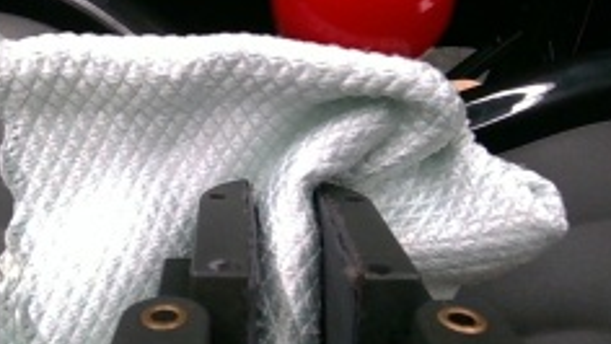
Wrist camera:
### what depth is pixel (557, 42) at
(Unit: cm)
It's roughly 132.7 centimetres from the lens.

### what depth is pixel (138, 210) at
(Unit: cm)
It's roughly 9.4 centimetres from the lens.

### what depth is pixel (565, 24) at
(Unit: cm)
It's roughly 129.4 centimetres from the lens.

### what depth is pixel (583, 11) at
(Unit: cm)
It's roughly 125.5 centimetres from the lens.

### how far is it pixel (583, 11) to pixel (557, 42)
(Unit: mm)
It comes to 88 millimetres.

